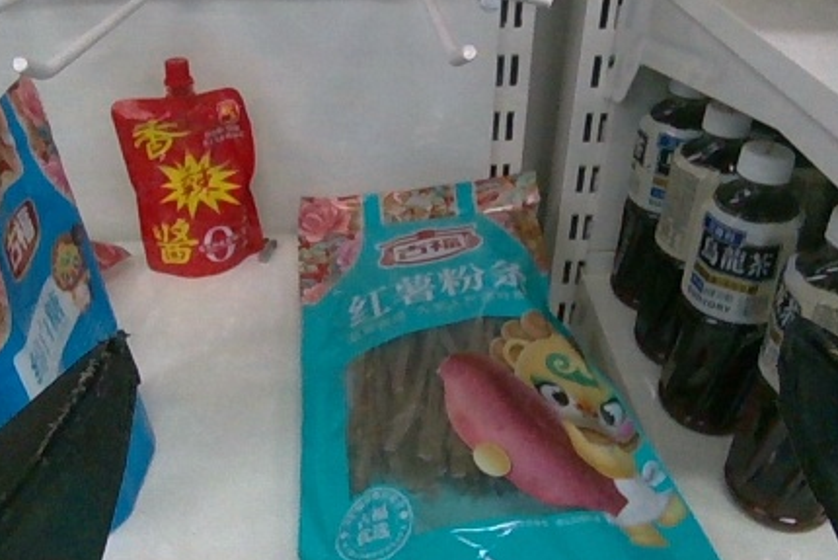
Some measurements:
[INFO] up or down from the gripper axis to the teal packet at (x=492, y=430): down
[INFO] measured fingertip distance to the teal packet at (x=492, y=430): 344 mm
